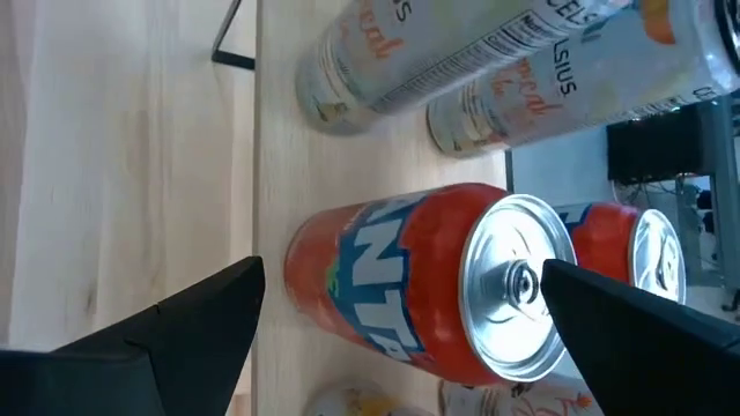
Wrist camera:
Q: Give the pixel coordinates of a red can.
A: [445, 290]
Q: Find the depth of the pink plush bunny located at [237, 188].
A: I'd need a view that shows the pink plush bunny, and this one doesn't.
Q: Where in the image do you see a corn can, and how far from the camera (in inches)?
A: I can't find the corn can in this picture.
